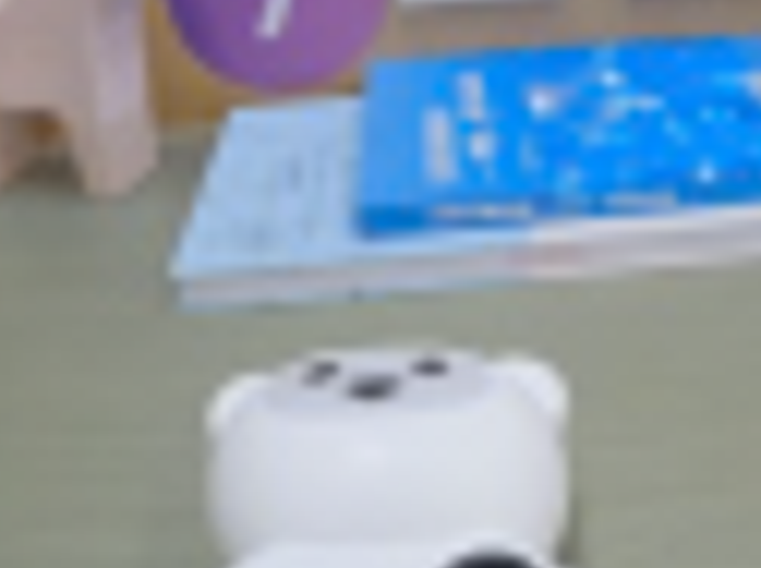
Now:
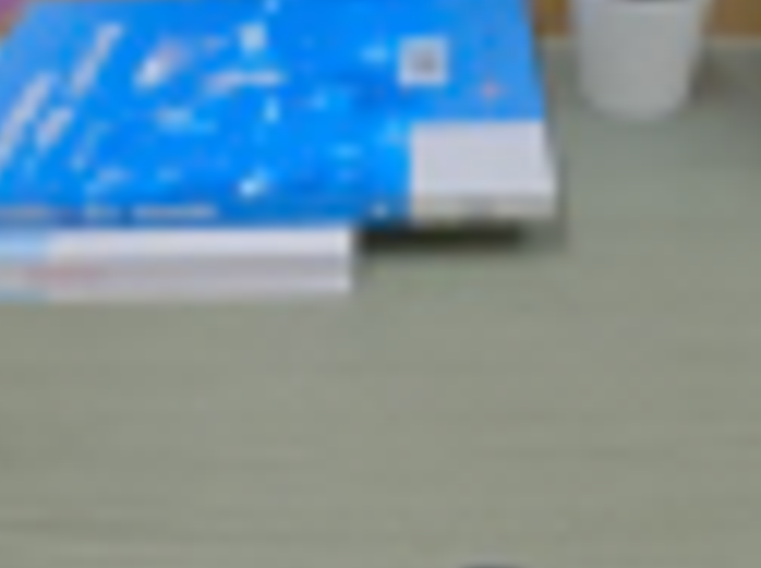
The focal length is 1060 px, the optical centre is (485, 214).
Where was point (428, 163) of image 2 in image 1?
out of view
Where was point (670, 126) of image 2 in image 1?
out of view
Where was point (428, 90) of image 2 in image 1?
out of view
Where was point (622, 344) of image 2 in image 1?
out of view
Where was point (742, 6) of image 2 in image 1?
out of view
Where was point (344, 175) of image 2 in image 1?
out of view
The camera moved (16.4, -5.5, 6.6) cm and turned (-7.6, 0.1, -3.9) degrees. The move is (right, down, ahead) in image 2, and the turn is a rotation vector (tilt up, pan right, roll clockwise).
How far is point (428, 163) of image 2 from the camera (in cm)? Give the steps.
Match in image 1: out of view, so can't triangulate
Depth: about 35.3 cm
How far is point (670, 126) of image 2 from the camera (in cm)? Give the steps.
Match in image 1: out of view, so can't triangulate
Depth: about 42.7 cm
